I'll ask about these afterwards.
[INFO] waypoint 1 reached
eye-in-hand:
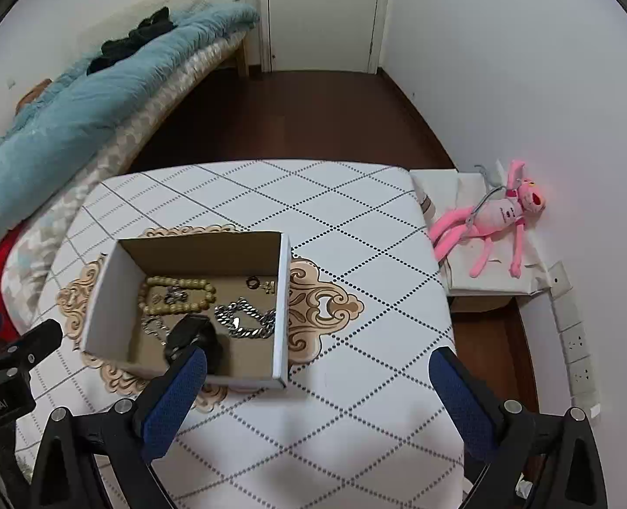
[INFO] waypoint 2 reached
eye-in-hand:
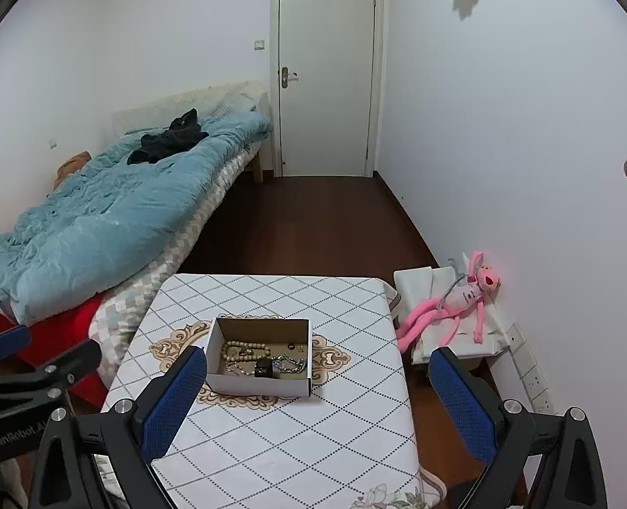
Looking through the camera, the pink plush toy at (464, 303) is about 0.823 m away.
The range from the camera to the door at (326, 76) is 1.889 m.
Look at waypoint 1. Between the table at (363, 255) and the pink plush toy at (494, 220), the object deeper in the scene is the pink plush toy.
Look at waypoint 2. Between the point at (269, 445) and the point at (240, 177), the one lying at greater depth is the point at (240, 177).
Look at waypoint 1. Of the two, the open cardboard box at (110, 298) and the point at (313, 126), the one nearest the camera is the open cardboard box at (110, 298).
